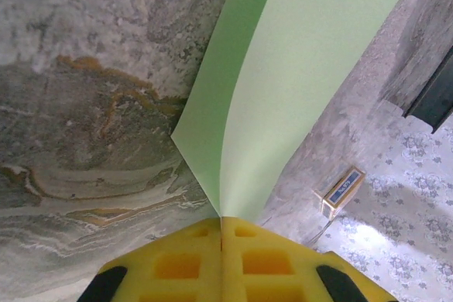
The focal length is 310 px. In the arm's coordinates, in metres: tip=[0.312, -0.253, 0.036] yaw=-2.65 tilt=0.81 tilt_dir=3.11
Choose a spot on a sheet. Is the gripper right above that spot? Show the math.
Sheet: at (304, 50)
Going straight down, the gripper lands at: (174, 186)
Gap right in the image ≈ 0.050 m
Gap up in the image ≈ 0.036 m
Image right, in the arm's axes = (cos(yaw), sin(yaw)) = (cos(-2.65), sin(-2.65)) = (-0.882, -0.472)
Image up, in the arm's axes = (-sin(yaw), cos(yaw)) = (0.472, -0.882)
Move = gap right × image right + gap up × image up = 0.050 × (-0.882, -0.472) + 0.036 × (0.472, -0.882) = (-0.027, -0.055) m
Target = tip + move = (0.312, -0.253) + (-0.027, -0.055) = (0.285, -0.308) m
Distance to move = √((-0.027)² + (-0.055)²) = 0.061 m
Lined up (within 0.02 m)? 0.061 ≥ 0.02, so no
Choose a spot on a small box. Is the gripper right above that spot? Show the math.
Small box: at (341, 190)
Going straight down, the gripper lands at: (174, 186)
Gap right in the image ≈ 0.216 m
Gap up in the image ≈ -0.241 m
Image right, in the arm's axes = (cos(yaw), sin(yaw)) = (cos(-2.65), sin(-2.65)) = (-0.882, -0.472)
Image up, in the arm's axes = (-sin(yaw), cos(yaw)) = (0.472, -0.882)
Move = gap right × image right + gap up × image up = 0.216 × (-0.882, -0.472) + (-0.241) × (0.472, -0.882) = (-0.304, 0.111) m
Target = tip + move = (0.312, -0.253) + (-0.304, 0.111) = (0.008, -0.142) m
Distance to move = √((-0.304)² + 0.111²) = 0.324 m
Lined up (within 0.02 m)? 0.324 ≥ 0.02, so no
